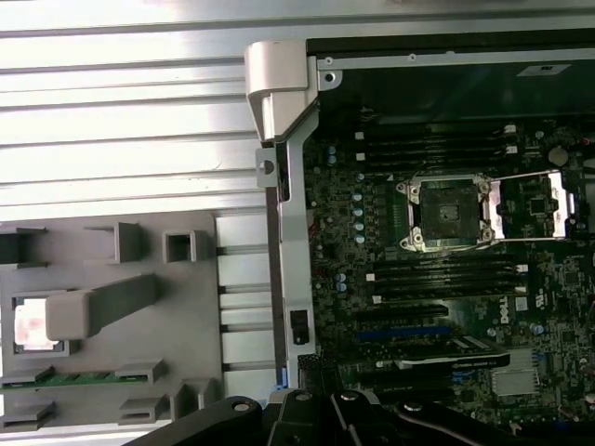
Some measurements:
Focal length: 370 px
[INFO] pixel of the dark socket: (445, 214)
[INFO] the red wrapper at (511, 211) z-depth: No red wrapper visible
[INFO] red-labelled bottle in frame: False
